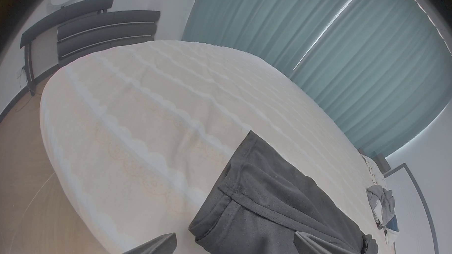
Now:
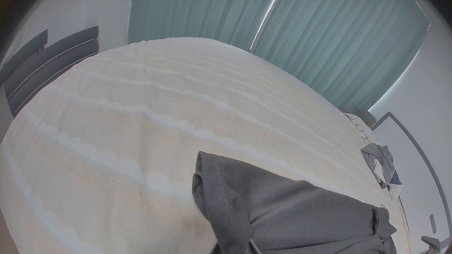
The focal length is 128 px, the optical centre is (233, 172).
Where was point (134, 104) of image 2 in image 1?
[203, 92]
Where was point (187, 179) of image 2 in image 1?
[233, 147]
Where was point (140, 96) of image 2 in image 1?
[207, 88]
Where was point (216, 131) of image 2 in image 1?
[254, 129]
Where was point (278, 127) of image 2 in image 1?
[296, 142]
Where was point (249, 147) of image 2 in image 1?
[273, 146]
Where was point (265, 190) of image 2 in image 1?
[278, 172]
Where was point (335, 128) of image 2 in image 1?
[346, 162]
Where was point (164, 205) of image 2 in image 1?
[216, 155]
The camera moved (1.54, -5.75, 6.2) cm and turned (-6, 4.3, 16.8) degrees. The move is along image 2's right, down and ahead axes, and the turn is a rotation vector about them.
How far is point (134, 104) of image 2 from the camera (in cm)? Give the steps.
In image 1: (203, 92)
Lens distortion: too large to triangulate
Estimated depth ≈ 13.4 cm
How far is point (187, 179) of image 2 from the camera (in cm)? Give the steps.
In image 1: (233, 147)
Lens distortion: small
With the camera's turn undone = (233, 147) rotated by (6, -4.3, -16.8) degrees = (214, 135)
Disparity in y = 135 − 179 = -44 px
Pixels from centre = 135 − 172 = -37 px
Depth = (focal length × move down − pixels from centre × move ahead) ÷ disparity = (128 × (-5.75) − (-37) × 6.2) ÷ (-44) = (-736 − (-229.4)) ÷ (-44) = -506.6 ÷ (-44) = 11.5 cm
